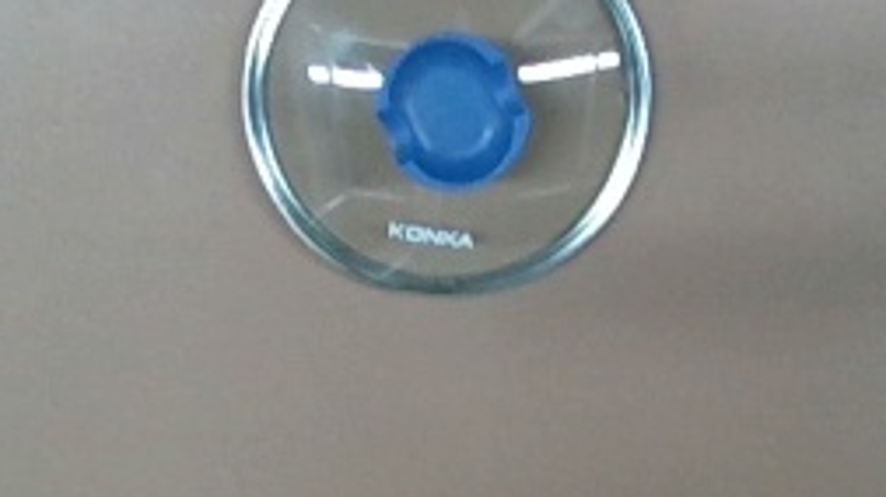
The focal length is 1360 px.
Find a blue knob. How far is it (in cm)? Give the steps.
Position in the image: (457, 117)
Endpoints: (417, 42), (486, 180)
Span in pixels = √((486 − 417)² + (180 − 42)²) = 154 px
Real span ≈ 6.0 cm
Depth = focal length × real span / span in pixels = 1360 × 6.0 / 154 = 53.0 cm
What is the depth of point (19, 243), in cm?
58.2
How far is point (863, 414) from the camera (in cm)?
61.9
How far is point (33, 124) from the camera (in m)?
0.57
